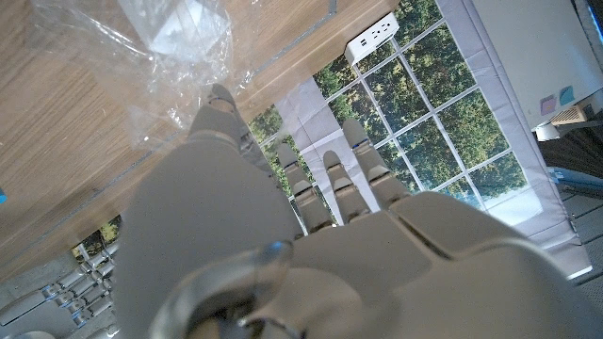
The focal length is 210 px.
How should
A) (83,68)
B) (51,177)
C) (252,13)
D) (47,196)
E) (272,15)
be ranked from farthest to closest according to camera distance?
(47,196), (51,177), (272,15), (252,13), (83,68)

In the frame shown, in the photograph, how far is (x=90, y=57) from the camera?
0.206m

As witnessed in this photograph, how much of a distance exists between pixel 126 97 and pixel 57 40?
0.359ft

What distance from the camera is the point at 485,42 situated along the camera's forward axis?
58.5cm

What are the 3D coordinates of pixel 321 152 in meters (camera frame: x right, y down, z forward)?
(0.082, -0.070, 0.695)

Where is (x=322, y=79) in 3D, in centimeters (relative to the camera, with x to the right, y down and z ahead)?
(8.3, -28.4, 67.7)

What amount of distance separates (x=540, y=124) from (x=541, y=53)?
0.367m

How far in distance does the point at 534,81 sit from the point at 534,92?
0.190 ft

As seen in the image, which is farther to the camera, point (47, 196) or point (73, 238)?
point (73, 238)

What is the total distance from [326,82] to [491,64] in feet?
1.512

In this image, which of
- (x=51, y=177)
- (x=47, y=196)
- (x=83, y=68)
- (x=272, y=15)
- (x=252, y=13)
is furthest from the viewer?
(x=47, y=196)

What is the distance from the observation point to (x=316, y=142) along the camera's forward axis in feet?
2.280

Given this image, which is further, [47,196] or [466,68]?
[466,68]

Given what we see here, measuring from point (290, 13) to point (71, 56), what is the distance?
0.889 ft

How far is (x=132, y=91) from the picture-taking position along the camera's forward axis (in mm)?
278

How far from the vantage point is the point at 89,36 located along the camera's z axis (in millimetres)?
188

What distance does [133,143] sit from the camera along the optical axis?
0.397 meters

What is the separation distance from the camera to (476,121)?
2.021ft

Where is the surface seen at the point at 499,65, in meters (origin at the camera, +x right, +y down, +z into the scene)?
(0.569, -0.283, 0.588)

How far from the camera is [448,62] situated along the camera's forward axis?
24.13 inches

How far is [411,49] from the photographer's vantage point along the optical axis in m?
0.630

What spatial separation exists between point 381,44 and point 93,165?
0.743 meters

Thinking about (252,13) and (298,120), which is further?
(298,120)
